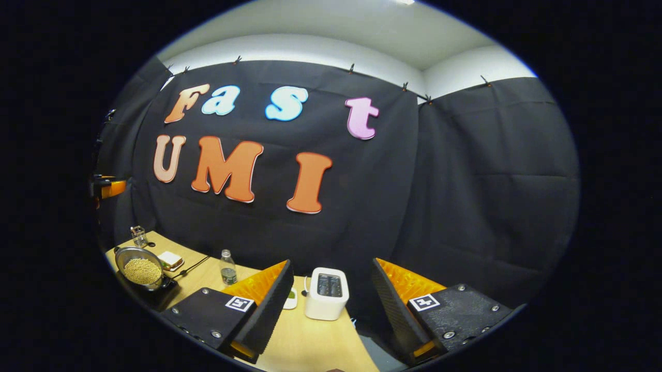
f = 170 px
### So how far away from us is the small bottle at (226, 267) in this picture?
40.5 centimetres.

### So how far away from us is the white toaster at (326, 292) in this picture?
38.2 centimetres.

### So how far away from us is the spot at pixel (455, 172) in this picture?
60.1 centimetres.

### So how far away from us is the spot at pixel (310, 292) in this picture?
37.4 centimetres.

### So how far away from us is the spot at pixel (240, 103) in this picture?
63.7 centimetres.

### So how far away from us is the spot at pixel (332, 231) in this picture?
74.8 centimetres.

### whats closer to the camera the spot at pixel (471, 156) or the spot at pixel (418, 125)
The spot at pixel (471, 156).

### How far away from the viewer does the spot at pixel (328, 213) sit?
73.7 centimetres.

